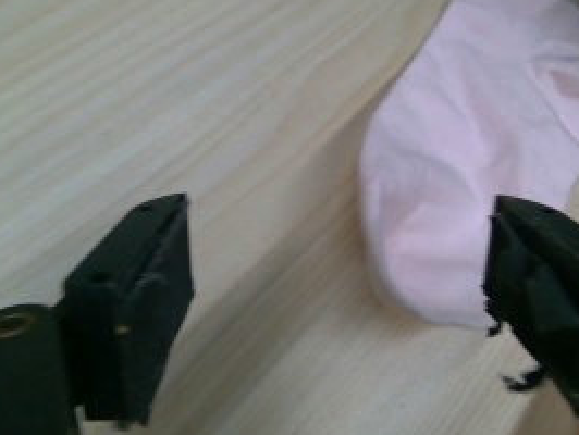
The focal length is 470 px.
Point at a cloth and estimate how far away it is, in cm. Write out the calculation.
Location: (506, 94)
Endpoints: (393, 90), (562, 205)
Apparent size = sqrt((562 - 393)**2 + (205 - 90)**2) = 204 px
Physical size ~ 7.8 cm
Distance from the camera = focal length * physical size / apparent size = 470 * 7.8 / 204 = 18.0 cm
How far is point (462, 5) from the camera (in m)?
0.212
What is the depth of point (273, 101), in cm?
17.0
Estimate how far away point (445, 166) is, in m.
0.178
